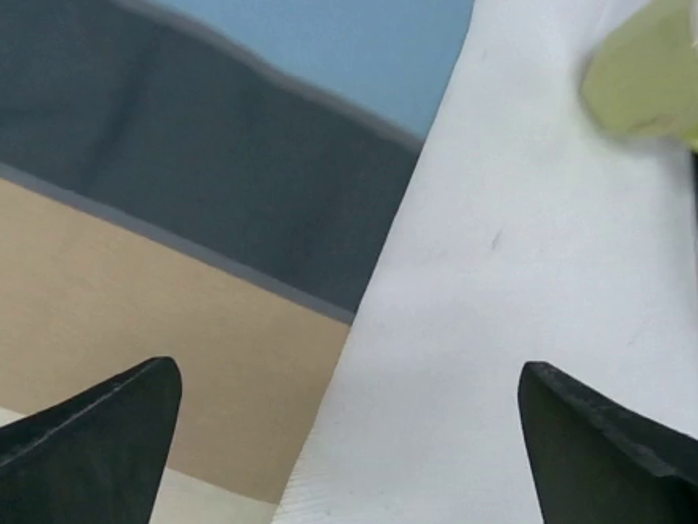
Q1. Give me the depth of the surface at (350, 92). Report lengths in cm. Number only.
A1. 36.5

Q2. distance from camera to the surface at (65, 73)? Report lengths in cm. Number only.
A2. 32.8

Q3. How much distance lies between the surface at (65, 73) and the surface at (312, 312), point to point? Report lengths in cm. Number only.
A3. 17.8

